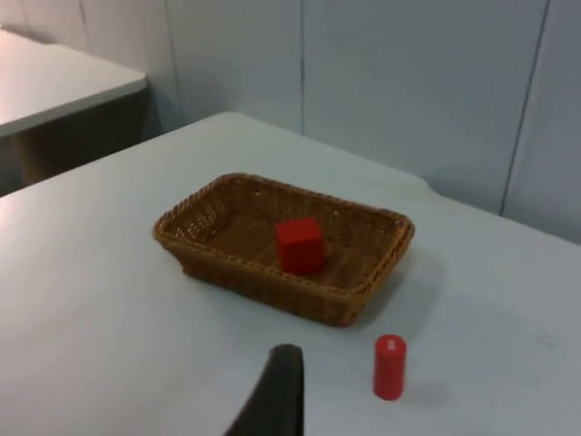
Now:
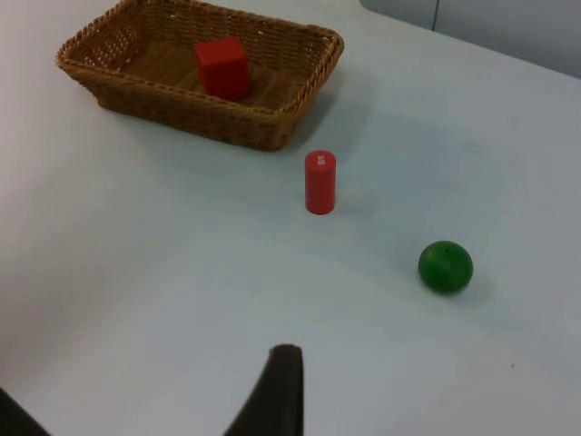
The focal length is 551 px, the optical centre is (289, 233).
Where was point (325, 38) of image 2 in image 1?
[397, 222]
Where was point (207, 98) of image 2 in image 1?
[284, 275]
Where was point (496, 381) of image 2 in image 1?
out of view
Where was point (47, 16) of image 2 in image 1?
[147, 187]
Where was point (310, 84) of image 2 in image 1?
[381, 266]
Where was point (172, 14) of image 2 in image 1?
[258, 192]
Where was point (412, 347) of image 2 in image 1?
out of view
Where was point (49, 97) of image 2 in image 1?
[140, 261]
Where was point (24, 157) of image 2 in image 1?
[111, 317]
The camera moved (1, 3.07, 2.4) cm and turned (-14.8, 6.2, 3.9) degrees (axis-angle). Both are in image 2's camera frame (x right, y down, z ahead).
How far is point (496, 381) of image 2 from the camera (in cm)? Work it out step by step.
In image 1: out of view, so can't triangulate
Depth ≈ 42.5 cm
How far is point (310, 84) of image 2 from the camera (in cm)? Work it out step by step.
In image 1: (381, 266)
Lens distortion: small
Corrected for the turn = (381, 266) rotated by (14.8, -6.2, -3.9) degrees = (319, 118)
Parallax in y = 118 - 84 = 34 px
Pixels from centre = 118 - 233 = -115 px
Depth = (focal length * move down - pixels from centre * move ahead) / parallax = (551 * 3.07 - (-115) * 2.4) / 34 = (1691.57 - (-276)) / 34 = 1967.57 / 34 = 57.9 cm
